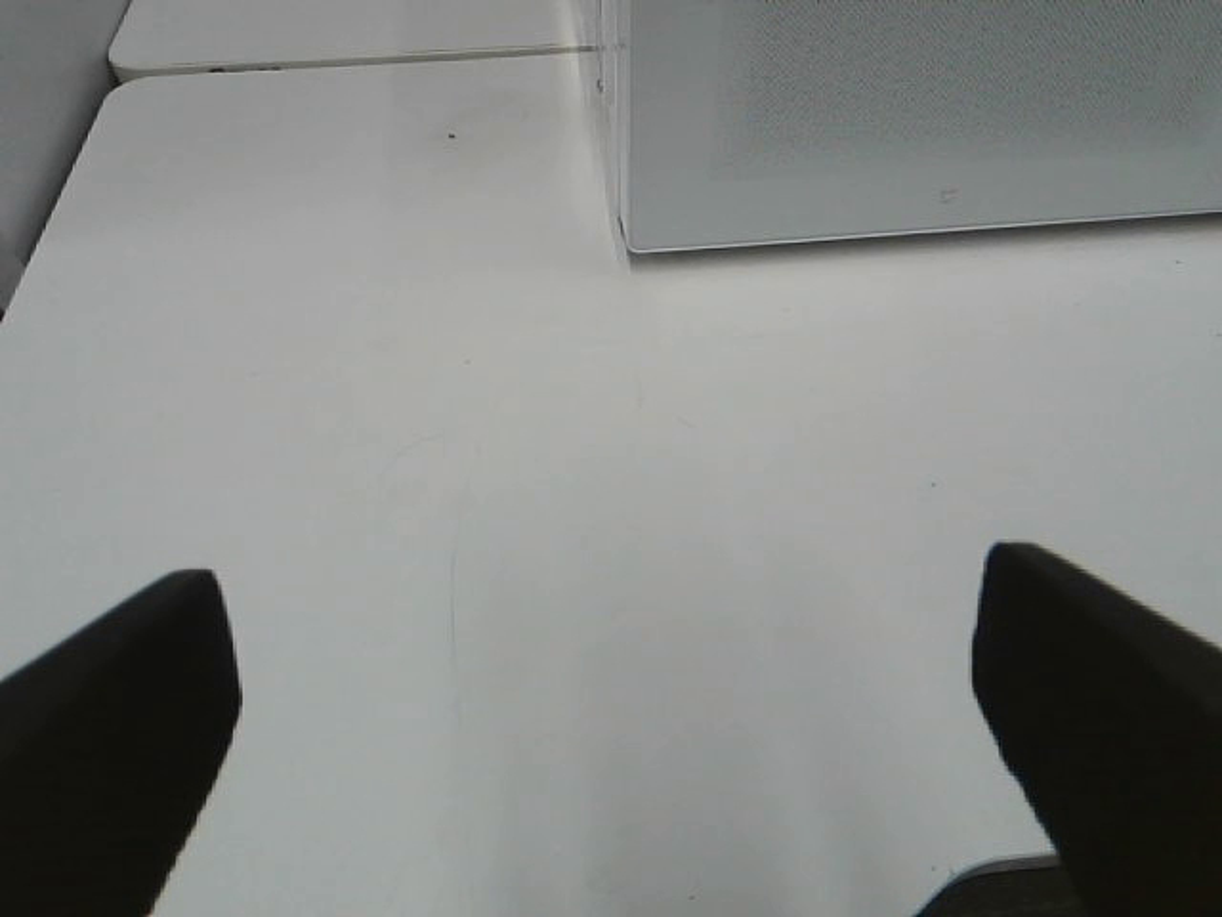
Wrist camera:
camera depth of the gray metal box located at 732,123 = 47.1 cm.
